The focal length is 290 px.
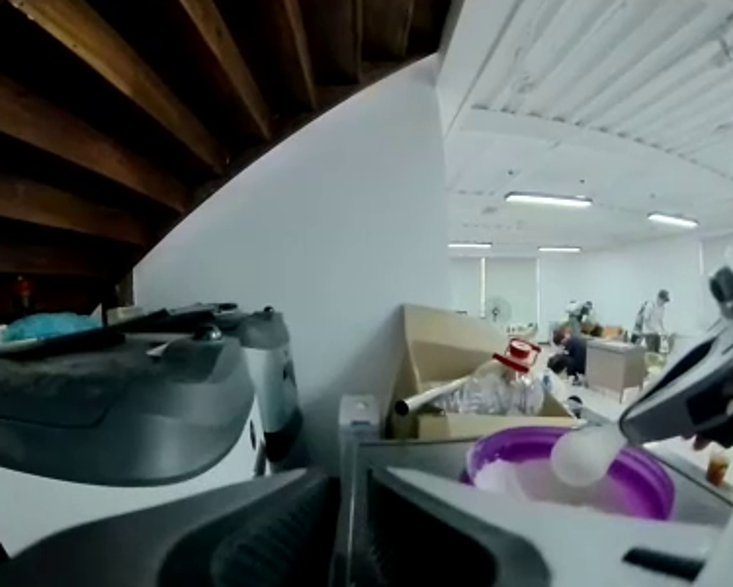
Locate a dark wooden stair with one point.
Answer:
(120, 57)

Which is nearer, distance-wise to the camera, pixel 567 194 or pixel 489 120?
pixel 489 120

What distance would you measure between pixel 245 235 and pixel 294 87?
72.4 centimetres

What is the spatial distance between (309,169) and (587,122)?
2463 millimetres

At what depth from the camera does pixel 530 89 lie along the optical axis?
5.868ft

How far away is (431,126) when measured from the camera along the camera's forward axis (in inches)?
59.12

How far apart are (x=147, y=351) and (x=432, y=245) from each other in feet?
4.51

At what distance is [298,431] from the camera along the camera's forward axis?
1.09 metres

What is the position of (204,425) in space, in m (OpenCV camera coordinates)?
(-0.183, 0.147, 0.284)

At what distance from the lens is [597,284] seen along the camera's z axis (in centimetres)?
519.9

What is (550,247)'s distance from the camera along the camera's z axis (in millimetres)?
5178

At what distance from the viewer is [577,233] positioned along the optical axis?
4816 mm

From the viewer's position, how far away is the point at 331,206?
1.43 meters

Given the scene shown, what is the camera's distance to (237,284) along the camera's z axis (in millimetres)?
1393

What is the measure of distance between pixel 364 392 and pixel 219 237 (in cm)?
107.4

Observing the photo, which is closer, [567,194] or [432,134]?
[432,134]

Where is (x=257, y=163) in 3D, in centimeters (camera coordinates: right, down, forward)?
(-53.6, -66.0, 137.1)

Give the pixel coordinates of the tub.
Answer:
[620, 476]

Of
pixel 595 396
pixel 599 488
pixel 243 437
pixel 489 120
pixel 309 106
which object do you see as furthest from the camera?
pixel 595 396
